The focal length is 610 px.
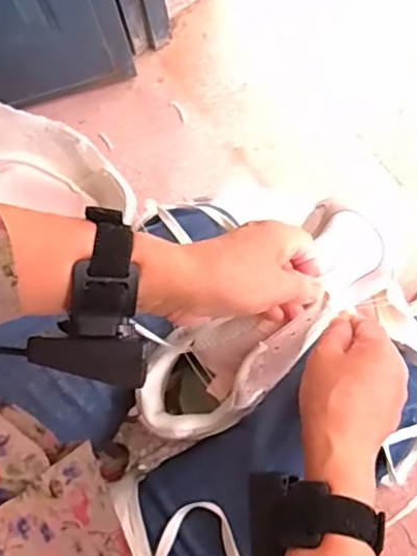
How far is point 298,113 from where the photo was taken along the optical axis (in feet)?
3.428

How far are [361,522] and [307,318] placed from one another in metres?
0.165

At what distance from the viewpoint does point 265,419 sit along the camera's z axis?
0.462 metres

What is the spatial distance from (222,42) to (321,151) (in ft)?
0.894

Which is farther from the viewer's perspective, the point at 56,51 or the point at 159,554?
the point at 56,51

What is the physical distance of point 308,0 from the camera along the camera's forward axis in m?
1.158

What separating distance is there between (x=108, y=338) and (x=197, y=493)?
0.528 ft

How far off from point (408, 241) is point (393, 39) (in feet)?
1.384

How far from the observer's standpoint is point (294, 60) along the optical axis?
1092 millimetres

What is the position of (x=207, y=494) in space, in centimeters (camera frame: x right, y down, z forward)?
(0.0, 16.0, 44.3)

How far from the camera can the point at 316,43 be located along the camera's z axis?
1117mm

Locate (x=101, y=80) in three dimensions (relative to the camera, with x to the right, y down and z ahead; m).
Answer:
(-0.184, -0.340, 1.062)

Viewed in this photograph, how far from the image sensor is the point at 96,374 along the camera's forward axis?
14.13 inches

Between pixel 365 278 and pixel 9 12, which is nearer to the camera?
pixel 365 278

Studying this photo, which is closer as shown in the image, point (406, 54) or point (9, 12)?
point (9, 12)

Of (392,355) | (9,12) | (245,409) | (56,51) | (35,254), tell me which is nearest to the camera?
(35,254)

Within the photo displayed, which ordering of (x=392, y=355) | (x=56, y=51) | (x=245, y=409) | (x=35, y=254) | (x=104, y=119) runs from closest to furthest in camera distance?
(x=35, y=254), (x=392, y=355), (x=245, y=409), (x=56, y=51), (x=104, y=119)

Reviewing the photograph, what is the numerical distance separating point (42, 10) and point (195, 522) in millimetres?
729

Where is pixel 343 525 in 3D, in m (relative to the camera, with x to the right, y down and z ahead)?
(0.072, 0.132, 0.320)

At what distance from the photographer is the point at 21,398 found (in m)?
0.466

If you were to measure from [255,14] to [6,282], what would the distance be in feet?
3.137

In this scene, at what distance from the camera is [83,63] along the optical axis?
0.985 metres

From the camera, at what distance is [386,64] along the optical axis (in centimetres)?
110.7
